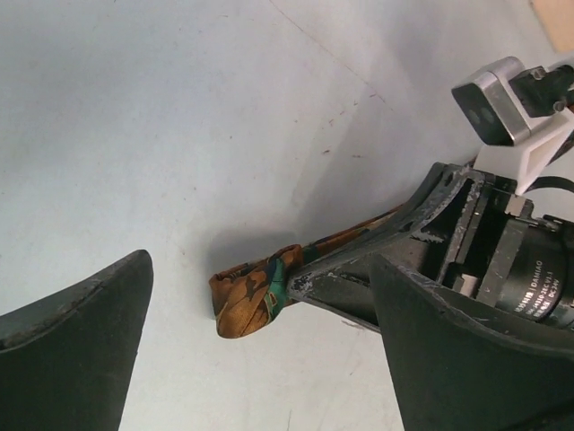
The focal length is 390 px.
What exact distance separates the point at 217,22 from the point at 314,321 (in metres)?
0.204

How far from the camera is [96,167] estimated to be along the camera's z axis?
7.15 inches

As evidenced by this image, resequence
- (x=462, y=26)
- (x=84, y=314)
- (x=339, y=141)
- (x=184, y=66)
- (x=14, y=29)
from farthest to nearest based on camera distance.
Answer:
(x=462, y=26), (x=339, y=141), (x=184, y=66), (x=14, y=29), (x=84, y=314)

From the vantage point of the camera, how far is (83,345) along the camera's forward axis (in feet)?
0.296

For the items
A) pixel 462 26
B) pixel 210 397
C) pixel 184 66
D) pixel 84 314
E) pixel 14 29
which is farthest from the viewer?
pixel 462 26

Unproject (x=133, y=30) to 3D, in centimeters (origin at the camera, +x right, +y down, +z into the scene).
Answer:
(-7.6, -9.1, 18.5)

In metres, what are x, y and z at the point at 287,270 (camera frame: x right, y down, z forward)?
(0.000, 0.033, 0.231)

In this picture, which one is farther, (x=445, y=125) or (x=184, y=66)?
(x=445, y=125)

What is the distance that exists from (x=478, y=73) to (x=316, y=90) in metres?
0.095

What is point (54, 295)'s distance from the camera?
96 millimetres

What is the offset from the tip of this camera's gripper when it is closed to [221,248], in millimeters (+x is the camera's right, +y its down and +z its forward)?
(-28, 1, 79)

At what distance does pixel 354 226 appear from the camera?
29.3 centimetres

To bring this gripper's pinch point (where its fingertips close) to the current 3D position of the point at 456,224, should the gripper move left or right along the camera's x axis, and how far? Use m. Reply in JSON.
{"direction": "right", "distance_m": 0.097}

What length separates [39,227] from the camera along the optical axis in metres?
0.169

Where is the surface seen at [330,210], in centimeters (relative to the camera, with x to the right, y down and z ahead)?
(3.0, -0.4, 27.7)

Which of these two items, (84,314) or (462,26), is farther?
(462,26)

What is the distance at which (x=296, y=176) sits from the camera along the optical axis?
0.255 metres

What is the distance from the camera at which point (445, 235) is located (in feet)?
0.680

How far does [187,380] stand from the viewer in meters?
0.223

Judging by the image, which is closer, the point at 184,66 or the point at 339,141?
the point at 184,66

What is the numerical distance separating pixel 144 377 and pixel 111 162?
0.118 m

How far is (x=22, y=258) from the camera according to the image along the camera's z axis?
167mm

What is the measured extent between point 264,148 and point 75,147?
0.106 meters

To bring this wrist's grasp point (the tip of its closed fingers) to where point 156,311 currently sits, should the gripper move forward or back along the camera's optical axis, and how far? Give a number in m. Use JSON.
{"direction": "forward", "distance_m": 0.059}

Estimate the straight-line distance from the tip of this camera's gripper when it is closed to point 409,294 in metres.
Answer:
0.060

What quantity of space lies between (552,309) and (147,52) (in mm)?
244
